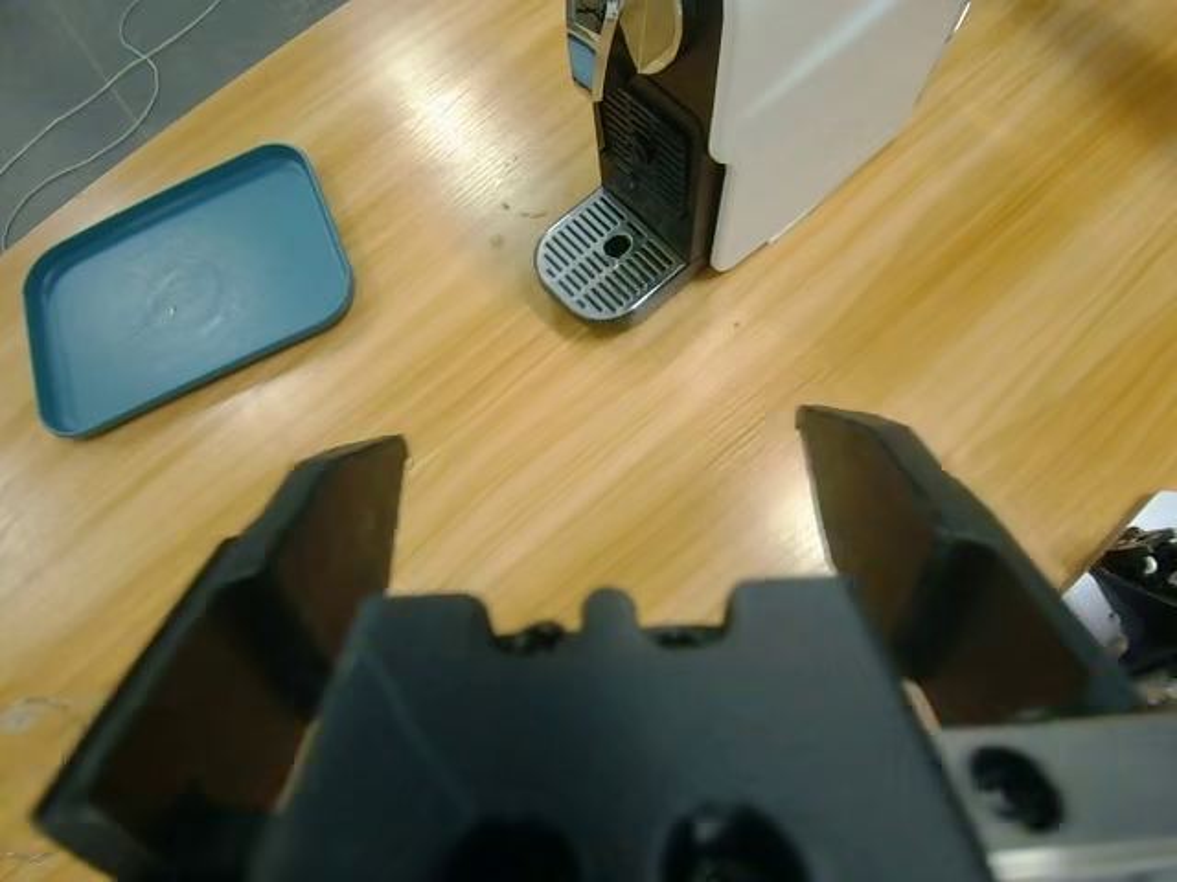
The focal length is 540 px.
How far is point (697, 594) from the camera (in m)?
0.32
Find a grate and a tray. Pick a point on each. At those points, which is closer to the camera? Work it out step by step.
Grate: pixel (602, 261), depth ≈ 35.2 cm
Tray: pixel (214, 274), depth ≈ 39.9 cm
Depths: 35.2 < 39.9
Answer: grate
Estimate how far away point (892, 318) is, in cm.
35.1
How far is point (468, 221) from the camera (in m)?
0.40
